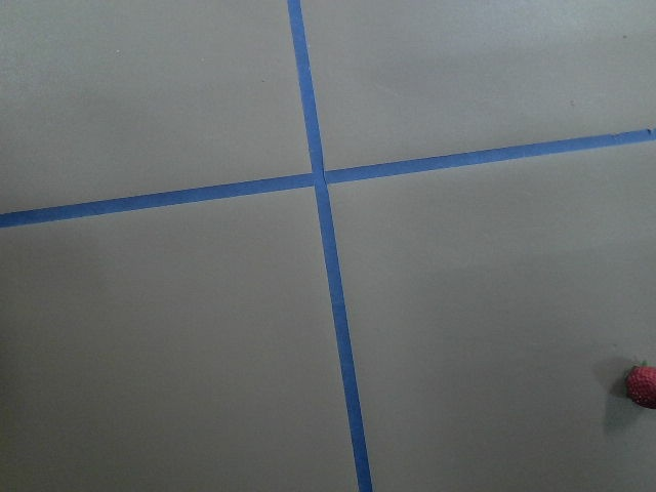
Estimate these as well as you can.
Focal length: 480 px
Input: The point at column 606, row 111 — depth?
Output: approximately 14.6 inches
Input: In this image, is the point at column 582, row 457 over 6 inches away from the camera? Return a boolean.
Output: true
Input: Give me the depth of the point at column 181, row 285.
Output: approximately 13.5 inches
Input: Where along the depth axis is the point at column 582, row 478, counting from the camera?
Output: approximately 14.0 inches
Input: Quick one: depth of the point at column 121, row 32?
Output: approximately 13.8 inches
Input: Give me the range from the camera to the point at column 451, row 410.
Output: approximately 13.9 inches
